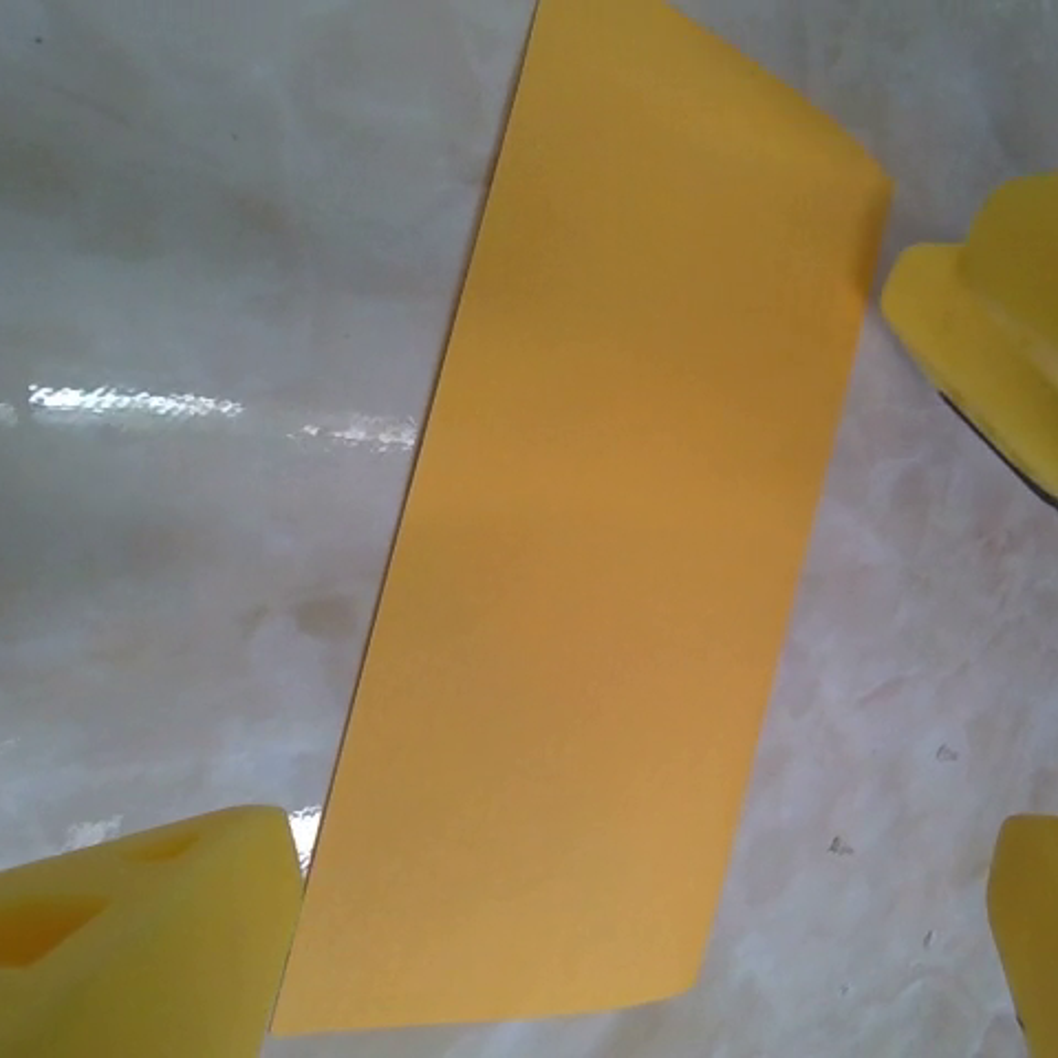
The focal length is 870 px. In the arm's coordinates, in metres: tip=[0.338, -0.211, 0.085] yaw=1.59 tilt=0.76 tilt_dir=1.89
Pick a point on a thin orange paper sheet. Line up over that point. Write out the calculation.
Thin orange paper sheet: at (567, 682)
Spot straight below the gripper: (366, 666)
Offset right in the picture ≈ 0.041 m
Offset up in the picture ≈ -0.014 m
Picture right, in the arm's axes = (cos(yaw), sin(yaw)) = (cos(1.59), sin(1.59)) = (-0.019, 1.000)
Picture up, in the arm's axes = (-sin(yaw), cos(yaw)) = (-1.000, -0.019)
Move = offset right · picture right + offset up · picture up = 0.041 · (-0.019, 1.000) + (-0.014) · (-1.000, -0.019) = (0.013, 0.041) m
Goal = tip + move = (0.338, -0.211) + (0.013, 0.041) = (0.351, -0.170) m
Distance to move = √(0.013² + 0.041²) = 0.043 m
Lined up before the move (within 0.02 m)? 0.043 ≥ 0.02, so no
